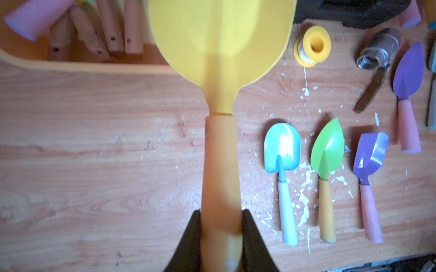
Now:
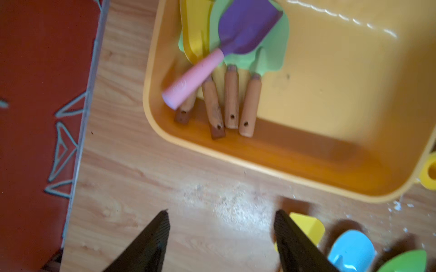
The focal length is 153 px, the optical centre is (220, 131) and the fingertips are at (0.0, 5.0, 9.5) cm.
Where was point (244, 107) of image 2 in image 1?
[125, 26]
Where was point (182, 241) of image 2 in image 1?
[117, 209]
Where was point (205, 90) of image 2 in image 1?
[74, 19]
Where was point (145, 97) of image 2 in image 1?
out of view
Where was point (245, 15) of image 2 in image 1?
out of view
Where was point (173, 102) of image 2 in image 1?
[24, 27]
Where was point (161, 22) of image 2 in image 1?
out of view
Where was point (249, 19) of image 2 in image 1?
out of view
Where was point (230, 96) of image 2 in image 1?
[105, 19]
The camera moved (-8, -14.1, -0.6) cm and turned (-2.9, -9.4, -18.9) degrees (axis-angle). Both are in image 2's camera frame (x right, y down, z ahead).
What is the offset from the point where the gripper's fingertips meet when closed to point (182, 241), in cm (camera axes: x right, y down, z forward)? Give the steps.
Same point in image 1: (117, 209)
Lens distortion: small
Corrected for the turn = (117, 209) rotated by (2.9, 9.4, 18.9) degrees = (136, 163)
Parallax in y = 163 − 241 = -78 px
Pixels from centre = 163 − 131 = 32 px
Depth = (focal length × move down − pixels from centre × move ahead) ÷ parallax = (153 × (-14.1) − 32 × (-0.6)) ÷ (-78) = (-2157.3 − (-19.2)) ÷ (-78) = -2138.1 ÷ (-78) = 27.4 cm
Right of the camera ≈ -6.9 cm
Down from the camera ≈ 18.6 cm
From the fingertips = (right, down, depth) − fingertips = (-6.9, 18.6, 27.4) − (0.0, 5.0, 9.5) = (-6.9, 13.6, 17.9) cm
Between the fingers? no
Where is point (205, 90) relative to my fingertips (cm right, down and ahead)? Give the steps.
Same point in image 1: (74, 19)
Lens distortion: small
Corrected for the turn = (74, 19) rotated by (2.9, 9.4, 18.9) degrees = (150, -15)
Parallax in y = -15 − 90 = -105 px
Pixels from centre = -15 − 131 = -146 px
Depth = (focal length × move down − pixels from centre × move ahead) ÷ parallax = (153 × (-14.1) − (-146) × (-0.6)) ÷ (-105) = (-2157.3 − 87.6) ÷ (-105) = -2244.9 ÷ (-105) = 21.4 cm
Right of the camera ≈ -2.1 cm
Down from the camera ≈ -5.4 cm
From the fingertips = (right, down, depth) − fingertips = (-2.1, -5.4, 21.4) − (0.0, 5.0, 9.5) = (-2.1, -10.4, 11.9) cm
Between the fingers? no
